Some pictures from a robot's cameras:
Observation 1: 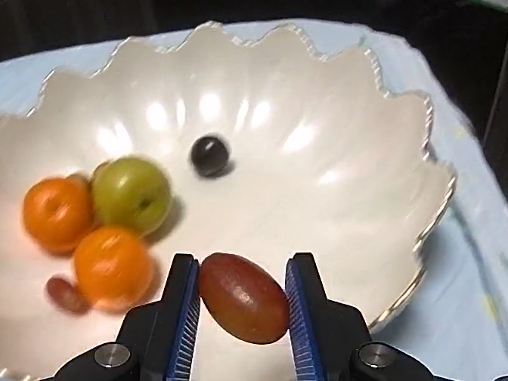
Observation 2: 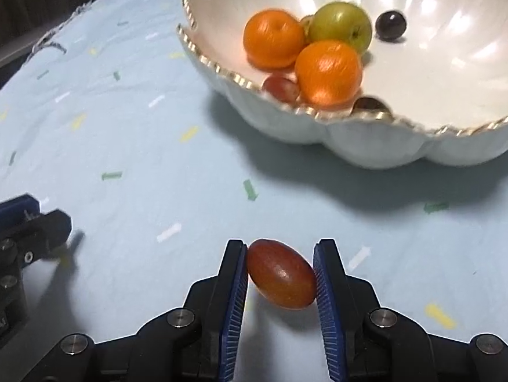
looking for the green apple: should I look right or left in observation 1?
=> left
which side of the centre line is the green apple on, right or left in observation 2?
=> right
